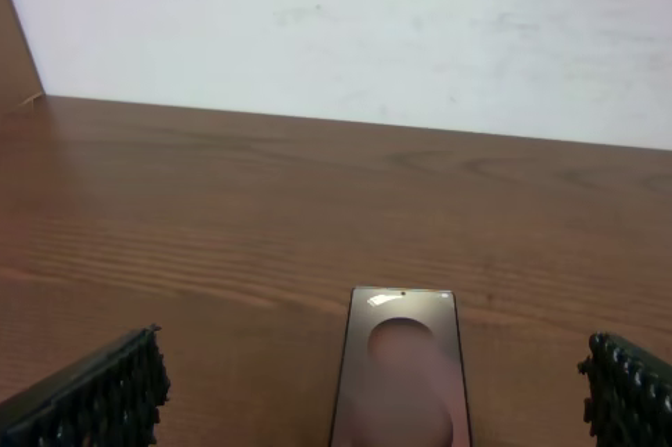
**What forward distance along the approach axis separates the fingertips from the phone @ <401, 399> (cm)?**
11.8 centimetres

